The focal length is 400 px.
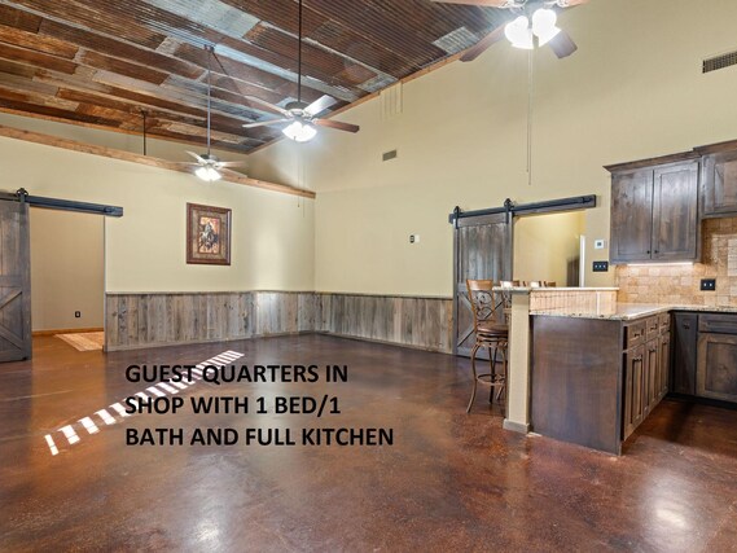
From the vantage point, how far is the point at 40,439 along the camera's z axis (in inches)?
119

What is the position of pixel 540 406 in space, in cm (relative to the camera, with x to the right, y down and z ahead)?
(132, 99, 303)

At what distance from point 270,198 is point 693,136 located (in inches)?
268

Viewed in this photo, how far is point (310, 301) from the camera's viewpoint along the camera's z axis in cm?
869

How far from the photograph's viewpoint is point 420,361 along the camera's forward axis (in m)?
5.71

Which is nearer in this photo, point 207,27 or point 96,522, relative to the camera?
point 96,522

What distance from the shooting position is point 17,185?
5.70 metres

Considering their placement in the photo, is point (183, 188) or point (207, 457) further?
point (183, 188)

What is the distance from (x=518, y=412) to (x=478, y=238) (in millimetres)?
3165

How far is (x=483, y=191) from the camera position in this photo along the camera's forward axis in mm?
5783

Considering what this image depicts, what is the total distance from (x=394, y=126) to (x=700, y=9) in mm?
4171

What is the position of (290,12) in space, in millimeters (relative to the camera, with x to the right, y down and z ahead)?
(-943, -3236, 4966)

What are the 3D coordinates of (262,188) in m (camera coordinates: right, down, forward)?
(-2.11, -1.76, 8.13)

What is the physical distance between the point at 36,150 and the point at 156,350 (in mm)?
3286

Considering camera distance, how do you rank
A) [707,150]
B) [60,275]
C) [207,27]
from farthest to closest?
[60,275] > [207,27] > [707,150]

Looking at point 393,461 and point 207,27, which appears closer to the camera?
point 393,461

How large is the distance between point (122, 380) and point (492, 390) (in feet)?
13.6

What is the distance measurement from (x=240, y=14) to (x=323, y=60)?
4.59 ft

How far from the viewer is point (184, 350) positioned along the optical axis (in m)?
6.60

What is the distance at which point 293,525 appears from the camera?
1960 mm

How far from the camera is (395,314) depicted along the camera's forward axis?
7.03 metres

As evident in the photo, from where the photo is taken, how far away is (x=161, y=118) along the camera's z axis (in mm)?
8133

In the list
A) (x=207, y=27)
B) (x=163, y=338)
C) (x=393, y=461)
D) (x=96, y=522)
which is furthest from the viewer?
(x=163, y=338)
